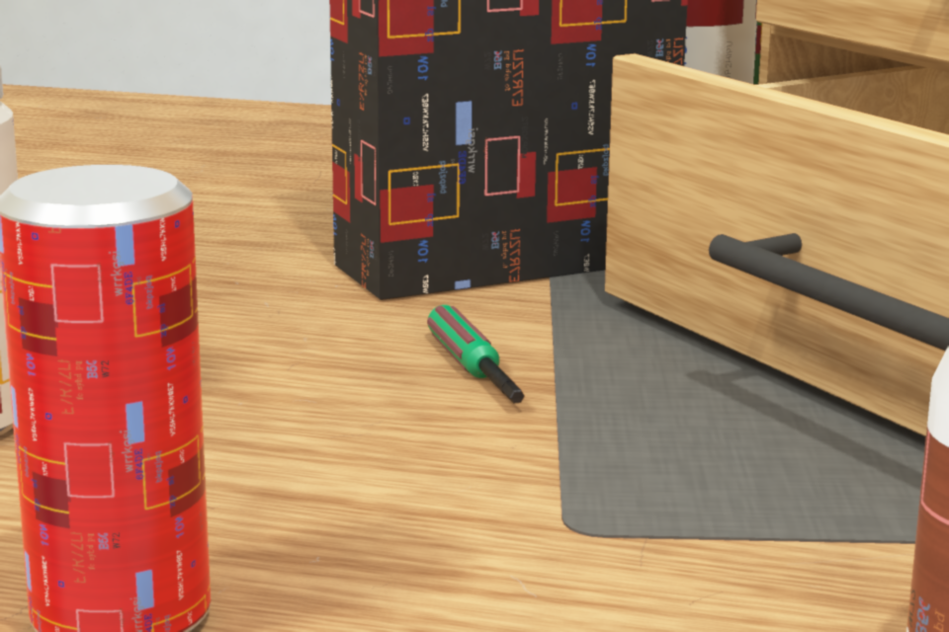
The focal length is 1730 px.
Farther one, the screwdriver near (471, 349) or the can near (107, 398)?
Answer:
The screwdriver.
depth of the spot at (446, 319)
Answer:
73.8 centimetres.
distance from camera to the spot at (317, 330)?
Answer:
76.7 centimetres.
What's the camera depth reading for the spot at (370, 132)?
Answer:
78.6 centimetres.
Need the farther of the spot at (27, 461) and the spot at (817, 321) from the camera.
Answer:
The spot at (817, 321).
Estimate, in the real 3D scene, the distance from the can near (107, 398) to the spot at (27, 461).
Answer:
3.5 centimetres.
